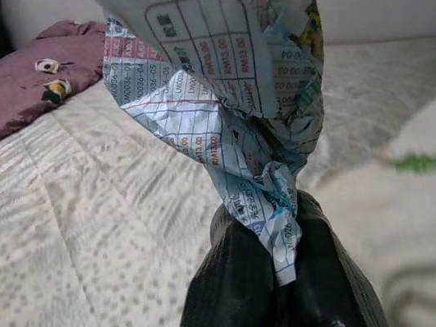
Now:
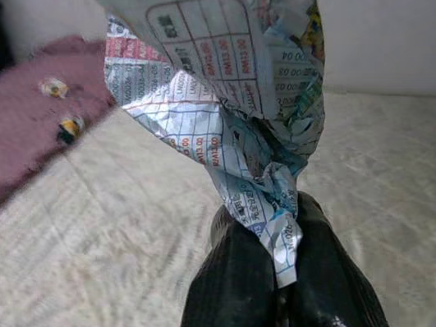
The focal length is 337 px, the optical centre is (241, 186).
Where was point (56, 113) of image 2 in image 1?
[45, 82]
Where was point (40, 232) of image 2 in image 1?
[15, 162]
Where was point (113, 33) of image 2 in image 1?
on the gripper
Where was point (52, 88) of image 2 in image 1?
[45, 65]
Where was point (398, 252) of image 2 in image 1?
[368, 147]
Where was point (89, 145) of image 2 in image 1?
[74, 104]
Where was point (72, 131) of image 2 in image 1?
[57, 91]
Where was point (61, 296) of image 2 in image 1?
[24, 201]
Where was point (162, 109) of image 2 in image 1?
moved
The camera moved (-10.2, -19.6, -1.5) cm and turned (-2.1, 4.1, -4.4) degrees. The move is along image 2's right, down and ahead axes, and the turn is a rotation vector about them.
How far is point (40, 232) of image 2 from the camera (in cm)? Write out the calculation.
In image 1: (15, 162)
Lens distortion: small
With the camera's turn undone = (15, 162) rotated by (2.1, -4.1, 4.4) degrees = (-20, 129)
Disparity in y = 129 - 232 = -103 px
Pixels from centre = 129 - 186 = -57 px
Depth = (focal length × move down - pixels from centre × move ahead) / disparity = (337 × (-19.6) - (-57) × (-1.5)) / (-103) = (-6605.2 - 85.5) / (-103) = -6690.7 / (-103) = 65.0 cm
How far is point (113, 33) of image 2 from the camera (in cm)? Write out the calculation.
In image 1: it moves with the camera, so can't triangulate
Depth by eye ≈ 7.2 cm
